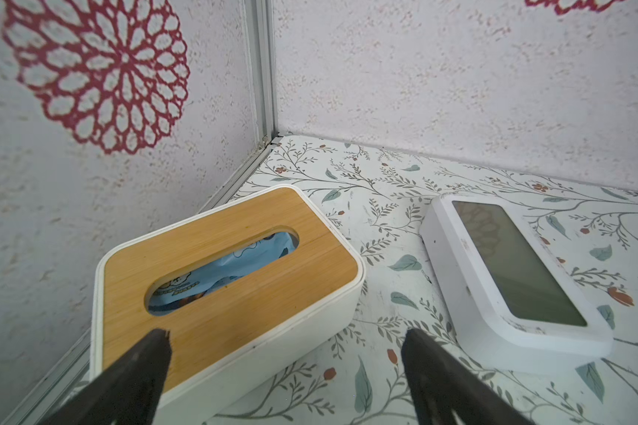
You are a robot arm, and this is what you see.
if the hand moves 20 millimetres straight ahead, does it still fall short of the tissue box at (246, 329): Yep.
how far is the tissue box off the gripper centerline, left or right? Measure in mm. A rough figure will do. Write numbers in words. Twenty-nine millimetres to the left.
